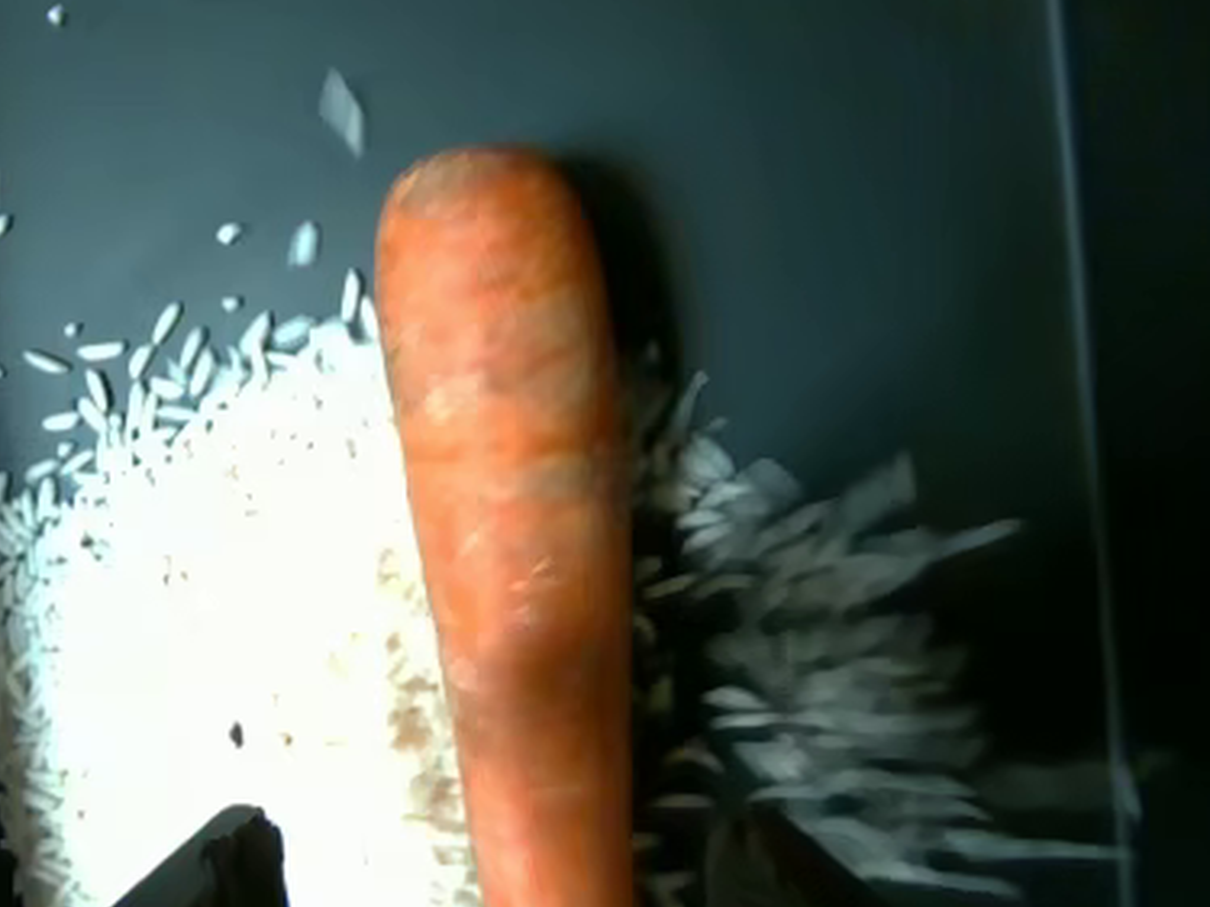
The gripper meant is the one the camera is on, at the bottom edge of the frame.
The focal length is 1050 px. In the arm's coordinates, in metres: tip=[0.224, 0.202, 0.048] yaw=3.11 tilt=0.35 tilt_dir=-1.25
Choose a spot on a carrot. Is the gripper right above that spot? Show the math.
Carrot: at (488, 263)
Spot straight below the gripper: (513, 732)
Gap right in the picture ≈ -0.005 m
Gap up in the picture ≈ 0.057 m
Picture right, in the arm's axes = (cos(yaw), sin(yaw)) = (cos(3.11), sin(3.11)) = (-1.000, 0.032)
Picture up, in the arm's axes = (-sin(yaw), cos(yaw)) = (-0.032, -1.000)
Move = gap right × picture right + gap up × picture up = -0.005 × (-1.000, 0.032) + 0.057 × (-0.032, -1.000) = (0.003, -0.057) m
Goal = tip + move = (0.224, 0.202) + (0.003, -0.057) = (0.227, 0.145) m
Distance to move = √(0.003² + (-0.057)²) = 0.057 m
Lined up (within 0.02 m)? 0.057 ≥ 0.02, so no
